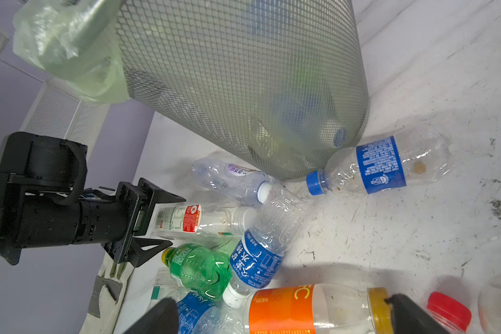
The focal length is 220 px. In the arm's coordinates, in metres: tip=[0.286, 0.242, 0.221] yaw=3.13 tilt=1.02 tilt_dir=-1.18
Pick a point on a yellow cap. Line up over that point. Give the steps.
Yellow cap: pixel (379, 307)
Spot straight below the gripper: (369, 296)
Gap right in the picture ≈ 0.008 m
Gap up in the picture ≈ -0.009 m
Picture right, in the arm's axes = (cos(yaw), sin(yaw)) = (cos(3.13), sin(3.13)) = (-1.000, 0.012)
Picture up, in the arm's axes = (-sin(yaw), cos(yaw)) = (-0.012, -1.000)
Move = gap right * picture right + gap up * picture up = 0.008 * (-1.000, 0.012) + (-0.009) * (-0.012, -1.000) = (-0.008, 0.009) m
Goal = tip + move = (0.286, 0.242) + (-0.008, 0.009) = (0.278, 0.251) m
Distance to move = sqrt((-0.008)^2 + 0.009^2) = 0.012 m
Lined up already (within 0.02 m)? 0.012 < 0.02, so yes
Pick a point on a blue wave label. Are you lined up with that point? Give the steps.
Blue wave label: pixel (255, 263)
Spot straight below the gripper: (369, 296)
Gap right in the picture ≈ -0.125 m
Gap up in the picture ≈ 0.035 m
Picture right, in the arm's axes = (cos(yaw), sin(yaw)) = (cos(3.13), sin(3.13)) = (-1.000, 0.012)
Picture up, in the arm's axes = (-sin(yaw), cos(yaw)) = (-0.012, -1.000)
Move = gap right * picture right + gap up * picture up = -0.125 * (-1.000, 0.012) + 0.035 * (-0.012, -1.000) = (0.125, -0.037) m
Goal = tip + move = (0.286, 0.242) + (0.125, -0.037) = (0.411, 0.205) m
Distance to move = sqrt(0.125^2 + (-0.037)^2) = 0.130 m
Lined up (within 0.02 m)? 0.130 >= 0.02, so no
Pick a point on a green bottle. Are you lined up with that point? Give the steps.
Green bottle: pixel (199, 266)
Spot straight below the gripper: (369, 296)
Gap right in the picture ≈ -0.229 m
Gap up in the picture ≈ 0.037 m
Picture right, in the arm's axes = (cos(yaw), sin(yaw)) = (cos(3.13), sin(3.13)) = (-1.000, 0.012)
Picture up, in the arm's axes = (-sin(yaw), cos(yaw)) = (-0.012, -1.000)
Move = gap right * picture right + gap up * picture up = -0.229 * (-1.000, 0.012) + 0.037 * (-0.012, -1.000) = (0.229, -0.040) m
Goal = tip + move = (0.286, 0.242) + (0.229, -0.040) = (0.515, 0.202) m
Distance to move = sqrt(0.229^2 + (-0.040)^2) = 0.232 m
Lined up (within 0.02 m)? 0.232 >= 0.02, so no
